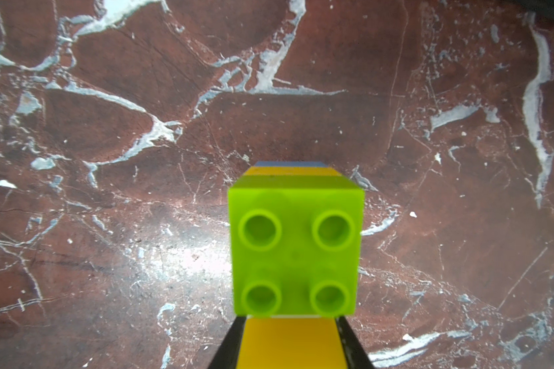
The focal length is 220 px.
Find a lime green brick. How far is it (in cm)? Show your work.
Position in the image: (294, 216)
Opposite edges: (231, 246), (360, 246)
Size in the image = 360 - 231 = 129 px
Actual size ~ 3.8 cm
Distance = focal length * actual size / size in the image = 220 * 3.8 / 129 = 6.5 cm
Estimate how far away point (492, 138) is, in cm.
15.4
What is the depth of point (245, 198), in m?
0.06
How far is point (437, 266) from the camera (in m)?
0.17
